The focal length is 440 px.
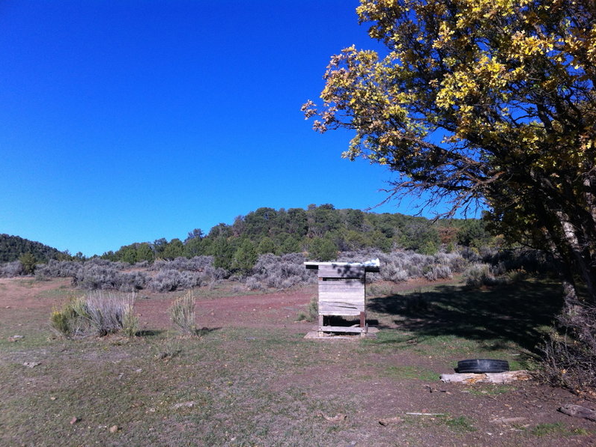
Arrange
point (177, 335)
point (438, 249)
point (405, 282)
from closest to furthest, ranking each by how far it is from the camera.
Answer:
point (177, 335) < point (405, 282) < point (438, 249)

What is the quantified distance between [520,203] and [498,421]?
5.36m

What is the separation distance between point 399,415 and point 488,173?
4.94 metres

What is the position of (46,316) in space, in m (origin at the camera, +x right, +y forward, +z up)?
(-8.24, 14.49, -3.05)

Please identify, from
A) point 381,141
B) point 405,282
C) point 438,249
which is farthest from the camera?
point 438,249

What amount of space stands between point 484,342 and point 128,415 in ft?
26.3

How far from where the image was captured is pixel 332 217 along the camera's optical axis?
69125mm

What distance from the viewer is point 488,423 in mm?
4894

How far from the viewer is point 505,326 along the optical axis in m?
12.0

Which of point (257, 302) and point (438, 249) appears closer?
point (257, 302)

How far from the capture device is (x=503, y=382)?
6.59 metres

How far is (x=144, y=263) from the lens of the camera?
37969 millimetres

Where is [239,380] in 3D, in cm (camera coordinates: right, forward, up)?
(-91, 689, -245)

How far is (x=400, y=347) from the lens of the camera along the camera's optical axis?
32.5 ft

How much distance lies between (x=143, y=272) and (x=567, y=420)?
27.9 metres

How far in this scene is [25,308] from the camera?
16.4 metres

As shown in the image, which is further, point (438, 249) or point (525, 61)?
point (438, 249)

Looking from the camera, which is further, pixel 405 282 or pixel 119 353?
pixel 405 282

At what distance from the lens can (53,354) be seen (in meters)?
8.36

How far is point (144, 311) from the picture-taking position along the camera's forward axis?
16375mm

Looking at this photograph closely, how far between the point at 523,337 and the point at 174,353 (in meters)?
7.97

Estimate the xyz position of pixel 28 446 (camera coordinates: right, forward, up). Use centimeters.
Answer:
(-270, 442, -223)

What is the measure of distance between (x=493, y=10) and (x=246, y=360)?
23.9 feet
